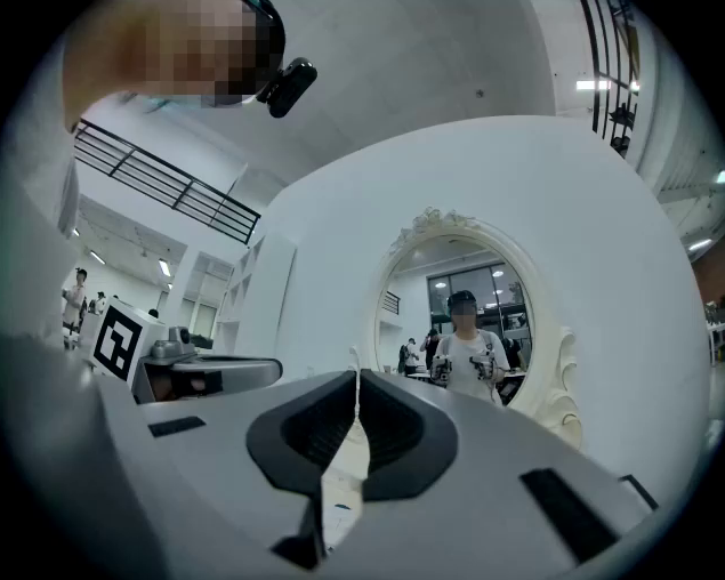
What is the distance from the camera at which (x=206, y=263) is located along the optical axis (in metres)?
2.620

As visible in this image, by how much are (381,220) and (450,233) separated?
12.57 inches

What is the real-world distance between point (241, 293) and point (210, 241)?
2.370 m

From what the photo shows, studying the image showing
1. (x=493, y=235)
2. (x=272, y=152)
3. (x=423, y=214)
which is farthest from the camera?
(x=272, y=152)

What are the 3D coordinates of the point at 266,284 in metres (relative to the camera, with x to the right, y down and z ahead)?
(-0.636, -0.032, 1.059)

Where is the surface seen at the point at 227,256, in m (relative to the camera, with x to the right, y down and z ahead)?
(-2.383, -0.587, 2.570)

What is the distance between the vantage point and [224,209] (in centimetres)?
268.2

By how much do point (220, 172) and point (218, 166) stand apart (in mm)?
219

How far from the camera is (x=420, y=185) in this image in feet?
2.074

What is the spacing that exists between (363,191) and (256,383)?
1.002m

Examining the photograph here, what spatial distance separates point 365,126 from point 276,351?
4.345 m

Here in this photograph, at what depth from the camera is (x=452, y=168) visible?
55.6 cm

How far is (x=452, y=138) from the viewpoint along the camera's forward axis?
1.997 feet

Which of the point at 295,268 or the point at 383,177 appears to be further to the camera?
the point at 295,268

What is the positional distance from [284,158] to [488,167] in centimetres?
456.7

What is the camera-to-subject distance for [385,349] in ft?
1.832

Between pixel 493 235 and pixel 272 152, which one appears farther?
pixel 272 152

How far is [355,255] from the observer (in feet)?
2.482

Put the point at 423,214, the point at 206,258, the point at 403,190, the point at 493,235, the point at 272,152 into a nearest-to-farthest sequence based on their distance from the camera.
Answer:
the point at 493,235
the point at 423,214
the point at 403,190
the point at 206,258
the point at 272,152

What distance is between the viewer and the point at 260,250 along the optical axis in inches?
42.18

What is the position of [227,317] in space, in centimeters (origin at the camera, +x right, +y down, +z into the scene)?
(-105.1, 22.3, 114.2)

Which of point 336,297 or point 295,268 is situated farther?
point 295,268

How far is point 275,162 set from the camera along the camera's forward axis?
336.1cm
